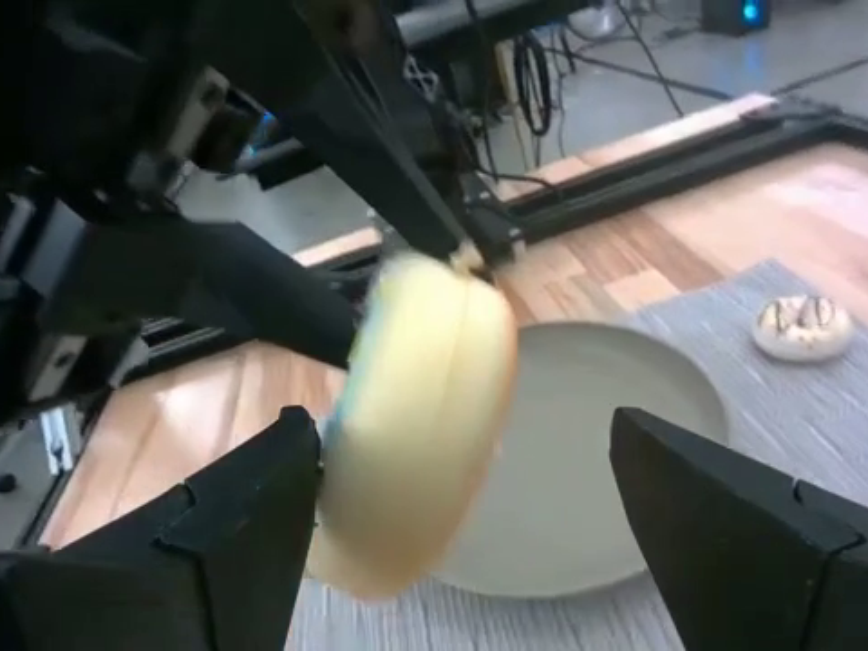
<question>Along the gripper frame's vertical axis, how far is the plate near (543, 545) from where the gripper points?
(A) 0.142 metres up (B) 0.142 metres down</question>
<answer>(B)</answer>
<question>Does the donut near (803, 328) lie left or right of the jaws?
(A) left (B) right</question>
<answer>(B)</answer>
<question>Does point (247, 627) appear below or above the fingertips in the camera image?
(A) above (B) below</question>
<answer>(B)</answer>
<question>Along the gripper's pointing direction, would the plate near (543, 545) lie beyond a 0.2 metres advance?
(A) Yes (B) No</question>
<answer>(B)</answer>
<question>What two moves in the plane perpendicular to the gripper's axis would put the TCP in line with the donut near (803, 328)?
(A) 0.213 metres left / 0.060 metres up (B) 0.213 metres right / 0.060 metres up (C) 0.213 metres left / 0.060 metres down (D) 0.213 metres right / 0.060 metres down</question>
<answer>(D)</answer>
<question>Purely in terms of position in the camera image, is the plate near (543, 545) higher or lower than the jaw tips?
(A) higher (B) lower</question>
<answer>(B)</answer>
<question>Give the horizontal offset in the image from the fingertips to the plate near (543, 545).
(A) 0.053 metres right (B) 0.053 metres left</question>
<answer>(A)</answer>
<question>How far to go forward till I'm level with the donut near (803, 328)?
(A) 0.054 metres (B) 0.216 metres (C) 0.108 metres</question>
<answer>(B)</answer>
